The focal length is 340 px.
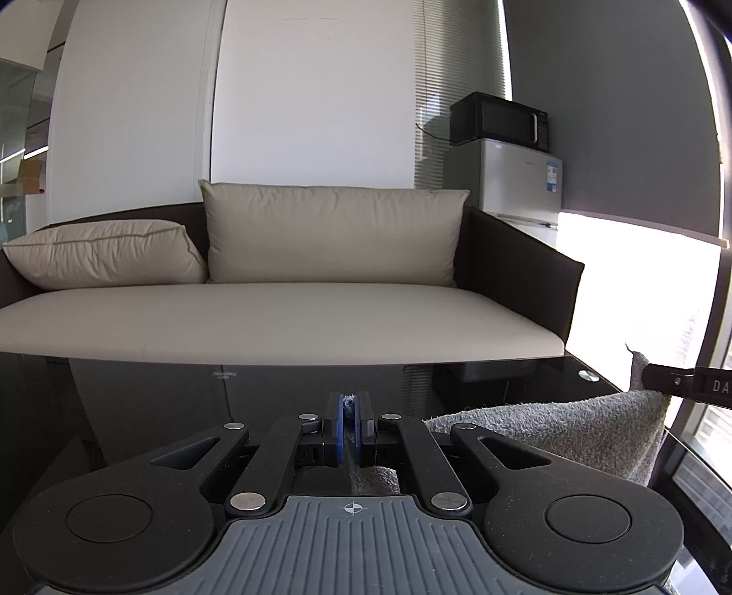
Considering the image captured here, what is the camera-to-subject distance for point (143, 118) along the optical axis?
3.949 ft

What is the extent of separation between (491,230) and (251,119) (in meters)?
1.13

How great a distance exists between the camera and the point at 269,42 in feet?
3.87

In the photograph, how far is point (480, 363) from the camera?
1.725 feet

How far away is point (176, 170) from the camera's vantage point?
131.3 centimetres

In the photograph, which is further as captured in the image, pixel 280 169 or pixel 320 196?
pixel 280 169

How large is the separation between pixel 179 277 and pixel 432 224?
93.3cm

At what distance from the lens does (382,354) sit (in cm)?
64.8

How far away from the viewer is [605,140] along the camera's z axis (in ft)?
3.39

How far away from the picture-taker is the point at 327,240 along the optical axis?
3.769 feet

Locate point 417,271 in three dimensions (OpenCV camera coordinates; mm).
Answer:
(233, -185, 1228)

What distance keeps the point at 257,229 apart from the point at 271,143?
51.9cm

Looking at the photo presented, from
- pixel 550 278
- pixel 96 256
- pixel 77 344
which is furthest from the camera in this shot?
pixel 96 256

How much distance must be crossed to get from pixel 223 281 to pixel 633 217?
1.63 metres

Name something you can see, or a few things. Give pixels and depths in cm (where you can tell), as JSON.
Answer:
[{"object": "beige sofa", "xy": [284, 316], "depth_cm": 82.4}, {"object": "black glass table", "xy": [183, 403]}, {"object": "grey terry towel", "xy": [563, 426]}]

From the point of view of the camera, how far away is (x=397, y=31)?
1202mm

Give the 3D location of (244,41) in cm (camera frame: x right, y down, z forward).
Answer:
(-51.5, -133.1, 116.2)

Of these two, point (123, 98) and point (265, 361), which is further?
point (123, 98)
